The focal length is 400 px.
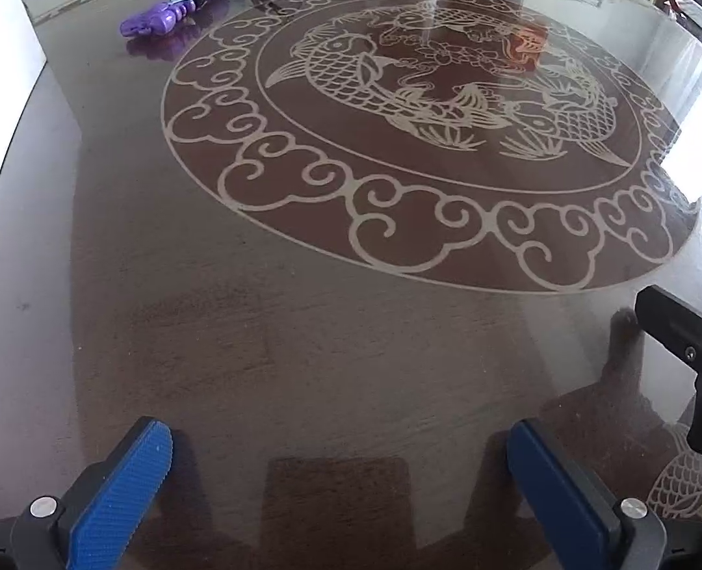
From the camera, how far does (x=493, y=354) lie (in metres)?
0.124

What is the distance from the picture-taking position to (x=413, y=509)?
0.101 m

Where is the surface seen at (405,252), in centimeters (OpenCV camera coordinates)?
(1.9, -1.2, 14.2)

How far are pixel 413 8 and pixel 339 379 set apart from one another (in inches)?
11.27

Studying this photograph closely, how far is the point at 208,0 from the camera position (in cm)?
26.4

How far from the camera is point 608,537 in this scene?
55 millimetres

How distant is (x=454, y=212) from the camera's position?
0.499ft

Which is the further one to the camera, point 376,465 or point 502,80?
point 502,80

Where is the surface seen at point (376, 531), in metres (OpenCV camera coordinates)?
(0.008, 0.069, 0.097)

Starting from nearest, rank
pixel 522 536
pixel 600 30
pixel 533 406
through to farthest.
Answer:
pixel 522 536, pixel 533 406, pixel 600 30

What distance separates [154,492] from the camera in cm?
8.9

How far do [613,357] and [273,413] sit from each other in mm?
122

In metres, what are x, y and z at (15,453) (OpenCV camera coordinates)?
(-0.123, 0.060, 0.098)

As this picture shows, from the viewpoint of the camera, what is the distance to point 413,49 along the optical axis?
218mm

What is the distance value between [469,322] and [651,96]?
0.284 m

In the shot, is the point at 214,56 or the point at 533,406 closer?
the point at 533,406

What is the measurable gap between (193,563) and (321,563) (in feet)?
0.125

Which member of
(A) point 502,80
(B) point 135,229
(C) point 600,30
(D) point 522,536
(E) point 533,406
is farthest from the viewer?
(C) point 600,30

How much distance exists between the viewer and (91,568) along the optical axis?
0.053 meters

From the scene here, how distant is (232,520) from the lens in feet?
0.319

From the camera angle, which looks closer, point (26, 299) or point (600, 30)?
point (26, 299)

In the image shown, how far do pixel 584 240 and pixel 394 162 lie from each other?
8.8 centimetres

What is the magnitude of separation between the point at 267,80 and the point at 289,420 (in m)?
0.176
